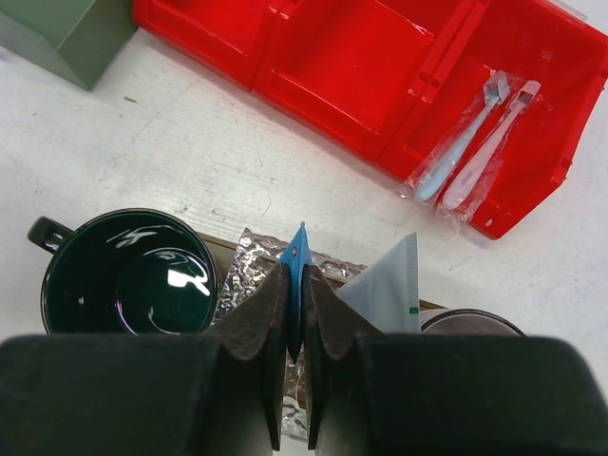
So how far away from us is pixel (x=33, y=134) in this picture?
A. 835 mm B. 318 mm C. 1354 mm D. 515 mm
B
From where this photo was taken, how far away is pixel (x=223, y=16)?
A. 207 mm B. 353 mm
B
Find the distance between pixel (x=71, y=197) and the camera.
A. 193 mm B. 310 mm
B
